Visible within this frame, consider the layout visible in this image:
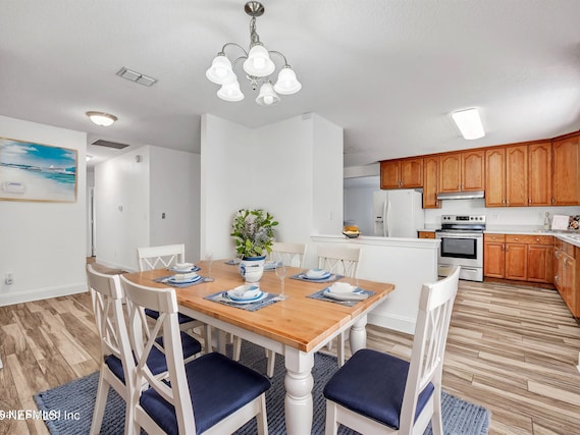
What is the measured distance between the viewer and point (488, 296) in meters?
3.86

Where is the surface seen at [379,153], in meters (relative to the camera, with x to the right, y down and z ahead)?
(1.66, -1.19, 5.19)

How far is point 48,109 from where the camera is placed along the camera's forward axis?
10.7ft

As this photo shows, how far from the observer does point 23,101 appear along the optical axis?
3.03 metres

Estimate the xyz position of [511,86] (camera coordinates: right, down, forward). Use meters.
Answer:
(2.03, -1.20, 2.56)

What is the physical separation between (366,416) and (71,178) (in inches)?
184

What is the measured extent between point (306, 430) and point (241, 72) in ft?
8.02

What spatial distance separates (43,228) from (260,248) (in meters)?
3.66

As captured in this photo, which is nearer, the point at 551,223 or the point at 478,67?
the point at 478,67

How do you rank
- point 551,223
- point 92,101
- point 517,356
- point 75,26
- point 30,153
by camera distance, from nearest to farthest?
point 75,26 < point 517,356 < point 92,101 < point 30,153 < point 551,223

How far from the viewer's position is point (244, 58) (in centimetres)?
213

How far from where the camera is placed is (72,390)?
182 centimetres

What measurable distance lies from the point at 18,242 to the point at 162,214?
196 cm

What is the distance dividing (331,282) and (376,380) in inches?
27.8

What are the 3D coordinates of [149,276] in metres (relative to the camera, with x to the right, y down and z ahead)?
(-0.97, 0.41, 1.96)

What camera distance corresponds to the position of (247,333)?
1.19 metres

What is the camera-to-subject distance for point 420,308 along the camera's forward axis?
0.92m

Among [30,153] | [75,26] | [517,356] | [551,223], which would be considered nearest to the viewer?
[75,26]

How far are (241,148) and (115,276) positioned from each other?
2941 millimetres

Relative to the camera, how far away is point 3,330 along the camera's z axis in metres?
2.75

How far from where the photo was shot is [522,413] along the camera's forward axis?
5.26 feet

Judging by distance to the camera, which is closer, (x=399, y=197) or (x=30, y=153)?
(x=30, y=153)

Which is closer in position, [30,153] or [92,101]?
[92,101]
